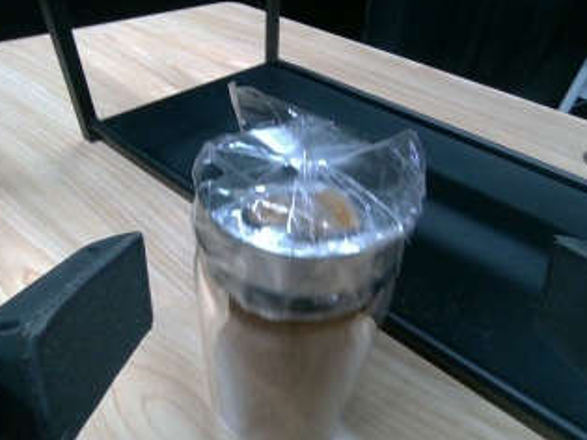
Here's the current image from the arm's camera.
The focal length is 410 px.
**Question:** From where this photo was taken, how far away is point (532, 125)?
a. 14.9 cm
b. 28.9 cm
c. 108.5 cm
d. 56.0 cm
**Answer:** b

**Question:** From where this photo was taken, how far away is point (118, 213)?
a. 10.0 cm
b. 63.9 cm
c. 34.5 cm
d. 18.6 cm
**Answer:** d

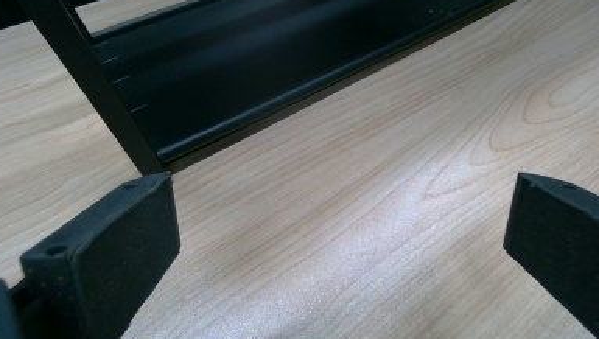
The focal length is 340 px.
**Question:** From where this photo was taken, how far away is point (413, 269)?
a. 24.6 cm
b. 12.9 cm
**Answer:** b

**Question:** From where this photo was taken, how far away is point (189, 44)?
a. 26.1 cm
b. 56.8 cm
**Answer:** a

